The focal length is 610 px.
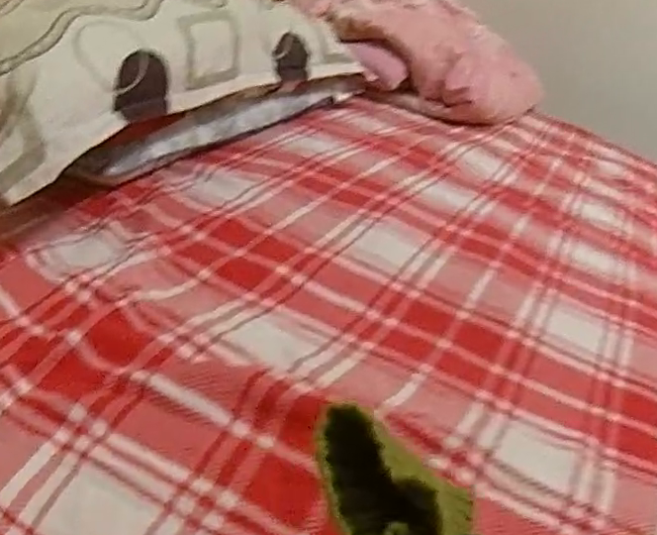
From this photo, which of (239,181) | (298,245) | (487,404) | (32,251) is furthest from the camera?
(239,181)

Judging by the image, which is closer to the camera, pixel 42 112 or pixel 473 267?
pixel 42 112

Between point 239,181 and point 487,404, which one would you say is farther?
point 239,181

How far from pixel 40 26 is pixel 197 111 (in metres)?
0.20

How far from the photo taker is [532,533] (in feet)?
0.82

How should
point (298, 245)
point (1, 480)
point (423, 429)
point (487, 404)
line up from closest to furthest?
point (1, 480) → point (423, 429) → point (487, 404) → point (298, 245)

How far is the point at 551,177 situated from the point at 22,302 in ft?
2.25

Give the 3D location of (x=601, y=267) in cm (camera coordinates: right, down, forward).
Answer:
(26.4, -0.8, 55.1)

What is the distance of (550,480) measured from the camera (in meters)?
0.28

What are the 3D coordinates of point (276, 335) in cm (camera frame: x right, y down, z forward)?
(-3.1, 3.9, 35.8)

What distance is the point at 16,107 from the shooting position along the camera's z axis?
363 millimetres

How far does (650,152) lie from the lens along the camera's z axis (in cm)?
182.6

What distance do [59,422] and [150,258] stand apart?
0.546 ft

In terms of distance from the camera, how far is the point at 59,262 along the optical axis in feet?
1.25

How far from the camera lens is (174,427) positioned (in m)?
0.27

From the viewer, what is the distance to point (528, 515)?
10.31 inches

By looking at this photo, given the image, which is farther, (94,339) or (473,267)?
(473,267)

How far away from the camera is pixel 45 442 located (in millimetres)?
249

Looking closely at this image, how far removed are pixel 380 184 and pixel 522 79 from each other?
2.430 feet

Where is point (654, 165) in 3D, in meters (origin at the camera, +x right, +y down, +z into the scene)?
(0.675, -0.245, 1.147)

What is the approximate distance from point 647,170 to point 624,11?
3.106 feet

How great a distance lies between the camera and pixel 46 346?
303 millimetres

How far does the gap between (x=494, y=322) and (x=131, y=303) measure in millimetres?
249
